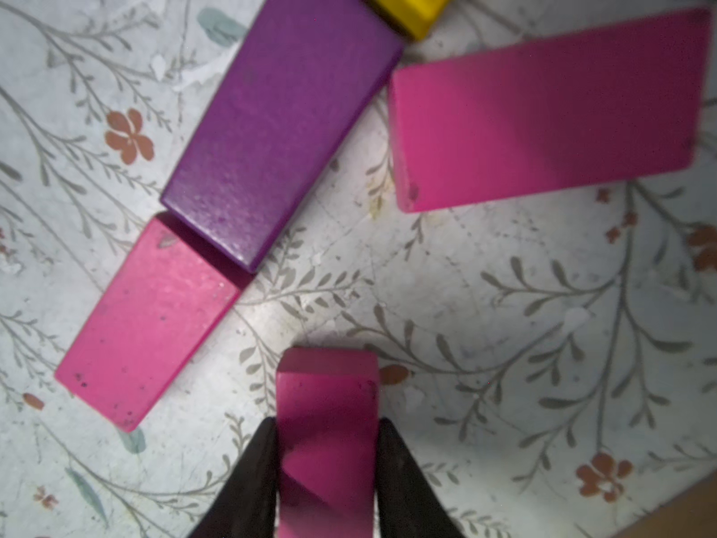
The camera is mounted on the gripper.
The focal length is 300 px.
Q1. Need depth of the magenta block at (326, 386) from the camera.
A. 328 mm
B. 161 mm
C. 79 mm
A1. C

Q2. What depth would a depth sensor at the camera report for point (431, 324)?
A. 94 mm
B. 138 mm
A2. A

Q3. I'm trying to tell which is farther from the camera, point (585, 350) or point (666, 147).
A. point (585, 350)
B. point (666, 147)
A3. A

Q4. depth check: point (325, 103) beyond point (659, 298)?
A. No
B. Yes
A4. A

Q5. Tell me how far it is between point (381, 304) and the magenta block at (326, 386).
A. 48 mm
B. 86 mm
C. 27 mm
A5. C

